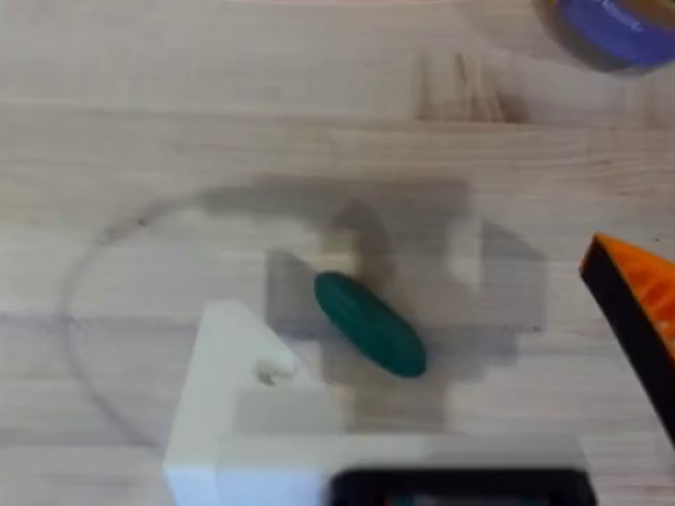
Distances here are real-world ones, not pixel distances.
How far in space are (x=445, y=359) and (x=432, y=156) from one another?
13.8 centimetres

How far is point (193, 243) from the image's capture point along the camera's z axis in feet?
1.120

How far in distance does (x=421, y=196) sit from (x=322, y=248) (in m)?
0.076

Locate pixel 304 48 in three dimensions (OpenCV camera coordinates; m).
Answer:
(-0.023, -0.141, 0.355)

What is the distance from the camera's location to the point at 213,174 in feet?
1.133

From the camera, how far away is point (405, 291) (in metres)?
0.344

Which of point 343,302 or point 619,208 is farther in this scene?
point 619,208

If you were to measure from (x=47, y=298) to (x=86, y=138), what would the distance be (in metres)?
0.109

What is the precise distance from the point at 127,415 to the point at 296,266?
0.478 ft

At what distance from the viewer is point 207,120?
13.71 inches

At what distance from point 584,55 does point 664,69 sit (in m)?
0.058

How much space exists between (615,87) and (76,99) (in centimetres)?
37.1

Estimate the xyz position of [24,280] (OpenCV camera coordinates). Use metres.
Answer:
(-0.204, 0.018, 0.336)

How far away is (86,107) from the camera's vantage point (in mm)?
348

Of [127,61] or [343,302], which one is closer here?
[343,302]

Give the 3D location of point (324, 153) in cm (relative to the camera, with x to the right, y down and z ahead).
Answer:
(-0.9, -6.7, 34.9)

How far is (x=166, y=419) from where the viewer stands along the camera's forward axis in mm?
333

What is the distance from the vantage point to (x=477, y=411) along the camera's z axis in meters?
0.341

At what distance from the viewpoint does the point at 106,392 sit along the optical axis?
333 millimetres

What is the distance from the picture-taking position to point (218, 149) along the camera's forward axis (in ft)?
1.137
